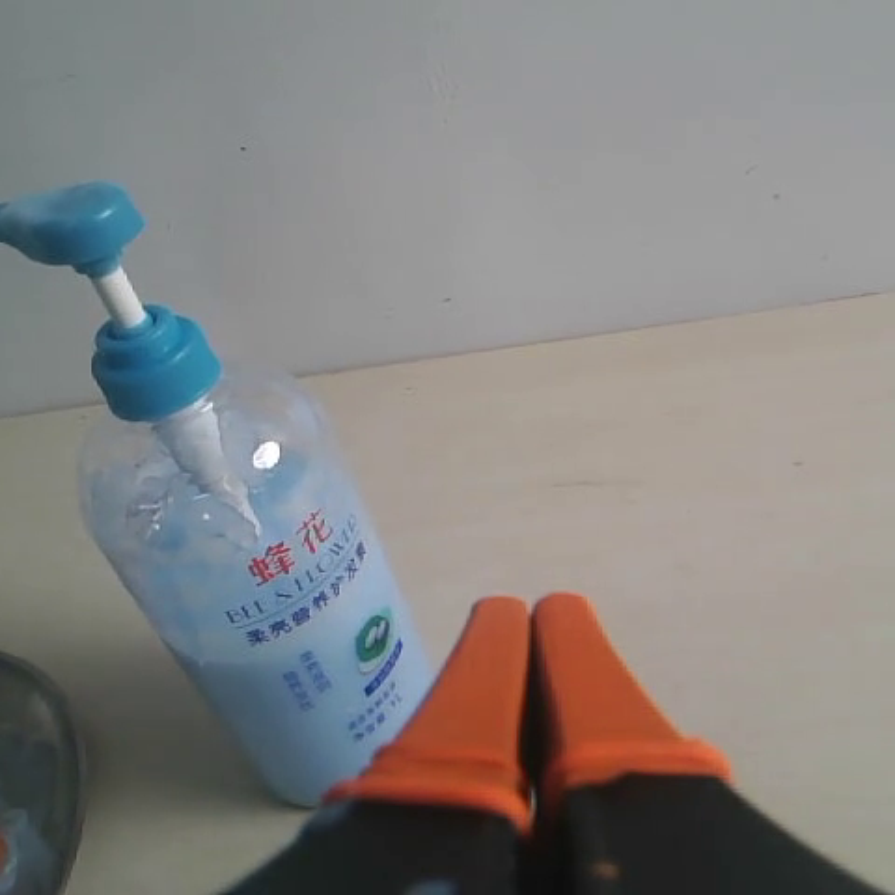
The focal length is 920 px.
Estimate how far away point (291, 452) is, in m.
0.304
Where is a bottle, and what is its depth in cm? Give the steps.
Position in the image: (226, 513)
Opposite edges: (94, 536), (308, 397)
Apparent size = √((308 − 94)² + (536 − 397)²) = 255 px
True size ≈ 8.1 cm
Distance from the camera = focal length × true size / apparent size = 920 × 8.1 / 255 = 29.2 cm
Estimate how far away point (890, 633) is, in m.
0.397
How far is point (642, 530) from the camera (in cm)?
46.8
